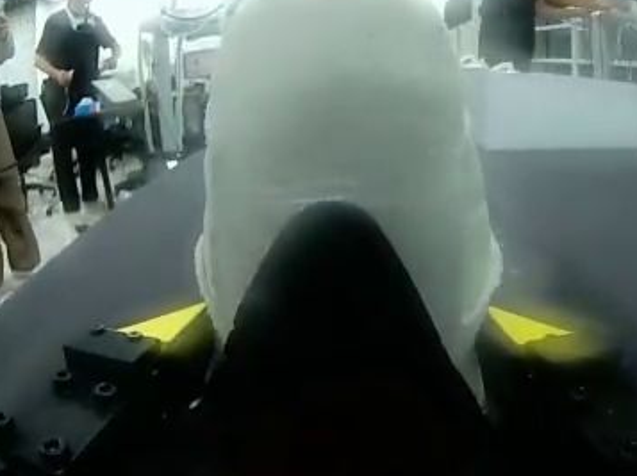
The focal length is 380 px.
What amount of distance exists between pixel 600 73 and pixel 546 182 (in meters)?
3.827

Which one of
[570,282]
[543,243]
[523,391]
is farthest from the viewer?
[543,243]

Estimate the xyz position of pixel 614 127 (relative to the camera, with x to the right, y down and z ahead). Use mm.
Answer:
(418, -140, 394)

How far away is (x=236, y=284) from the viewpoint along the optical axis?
0.276ft

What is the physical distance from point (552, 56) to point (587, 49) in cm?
74.2

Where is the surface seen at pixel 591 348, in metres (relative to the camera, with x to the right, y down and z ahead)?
(0.062, 0.029, 0.069)

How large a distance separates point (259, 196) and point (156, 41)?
2.096 meters

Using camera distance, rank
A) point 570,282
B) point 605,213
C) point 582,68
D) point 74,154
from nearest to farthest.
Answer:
point 570,282 → point 605,213 → point 74,154 → point 582,68

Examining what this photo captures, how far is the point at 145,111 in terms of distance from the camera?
6.207 ft

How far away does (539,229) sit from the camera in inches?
8.44

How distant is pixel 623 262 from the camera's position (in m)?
0.161

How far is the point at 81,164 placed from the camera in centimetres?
222.7

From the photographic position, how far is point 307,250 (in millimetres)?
71

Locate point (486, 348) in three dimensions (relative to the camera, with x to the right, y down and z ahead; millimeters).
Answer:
(45, 32, 94)

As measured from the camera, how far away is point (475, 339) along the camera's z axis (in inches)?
3.95

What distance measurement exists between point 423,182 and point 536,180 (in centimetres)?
29.4

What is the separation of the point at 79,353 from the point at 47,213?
3.133m

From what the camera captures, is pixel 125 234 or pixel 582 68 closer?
pixel 125 234

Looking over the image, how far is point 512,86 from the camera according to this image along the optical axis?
382 millimetres

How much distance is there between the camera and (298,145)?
6.9 centimetres

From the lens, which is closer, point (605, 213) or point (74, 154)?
point (605, 213)

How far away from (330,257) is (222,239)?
27 mm

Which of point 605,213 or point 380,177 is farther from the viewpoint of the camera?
point 605,213
